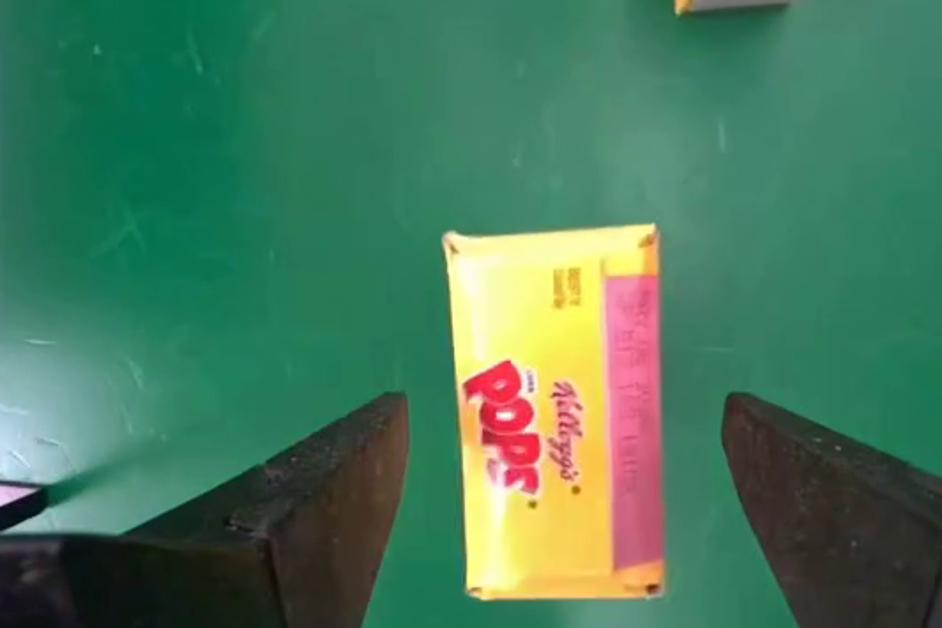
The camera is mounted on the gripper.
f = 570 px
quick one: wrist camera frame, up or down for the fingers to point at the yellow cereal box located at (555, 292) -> up
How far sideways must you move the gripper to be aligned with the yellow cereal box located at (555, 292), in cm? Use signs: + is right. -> -0.3
